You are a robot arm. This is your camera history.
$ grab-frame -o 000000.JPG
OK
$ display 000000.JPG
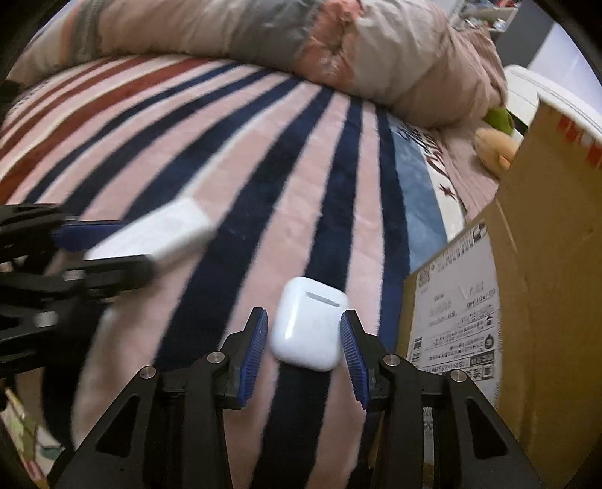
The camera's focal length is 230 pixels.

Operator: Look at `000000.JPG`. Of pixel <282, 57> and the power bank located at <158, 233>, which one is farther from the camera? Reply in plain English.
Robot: Pixel <282, 57> is further.
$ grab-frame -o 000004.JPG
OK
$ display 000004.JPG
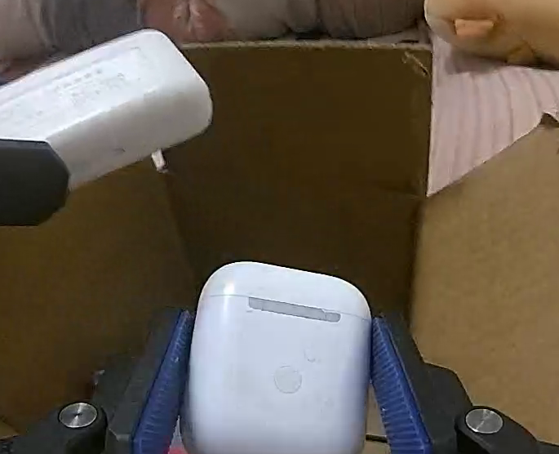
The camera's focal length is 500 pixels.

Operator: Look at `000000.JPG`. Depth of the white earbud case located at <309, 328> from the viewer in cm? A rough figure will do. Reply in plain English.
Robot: That's 12cm.
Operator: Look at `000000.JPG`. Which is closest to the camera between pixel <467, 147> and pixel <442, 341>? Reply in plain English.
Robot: Pixel <442, 341> is nearer the lens.
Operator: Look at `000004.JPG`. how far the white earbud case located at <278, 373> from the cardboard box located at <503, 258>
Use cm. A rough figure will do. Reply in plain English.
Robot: 8cm
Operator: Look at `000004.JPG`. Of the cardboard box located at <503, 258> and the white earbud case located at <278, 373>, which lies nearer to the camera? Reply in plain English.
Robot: Pretty sure it's the white earbud case.
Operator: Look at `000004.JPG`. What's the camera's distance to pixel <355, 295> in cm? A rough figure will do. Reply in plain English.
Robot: 12cm, roughly.
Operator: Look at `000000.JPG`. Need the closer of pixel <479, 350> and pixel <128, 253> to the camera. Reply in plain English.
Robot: Pixel <479, 350>, I think.
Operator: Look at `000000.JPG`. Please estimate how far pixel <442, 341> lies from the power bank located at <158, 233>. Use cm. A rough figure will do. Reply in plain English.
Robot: Roughly 17cm in a straight line.
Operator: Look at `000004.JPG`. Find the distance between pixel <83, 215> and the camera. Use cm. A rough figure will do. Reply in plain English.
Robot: I'd say 21cm.
